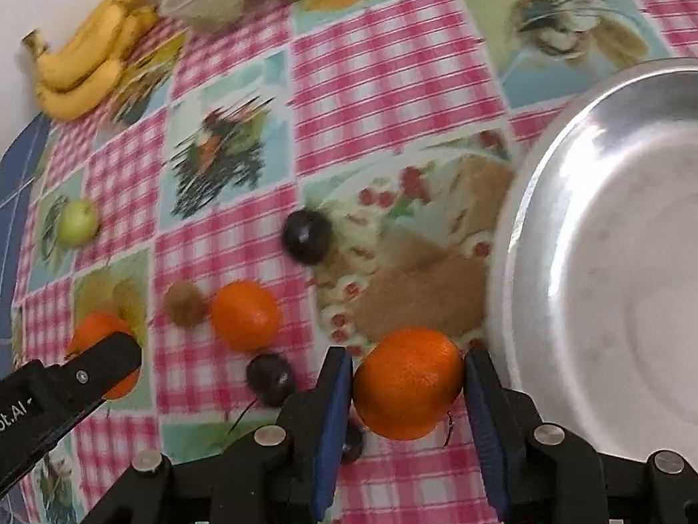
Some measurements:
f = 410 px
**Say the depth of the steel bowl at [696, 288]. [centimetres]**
About 15.3 centimetres.

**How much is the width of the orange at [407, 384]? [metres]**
About 0.029 metres.

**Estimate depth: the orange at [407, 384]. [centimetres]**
About 11.2 centimetres.

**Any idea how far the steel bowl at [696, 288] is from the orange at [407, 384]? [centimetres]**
About 14.2 centimetres.

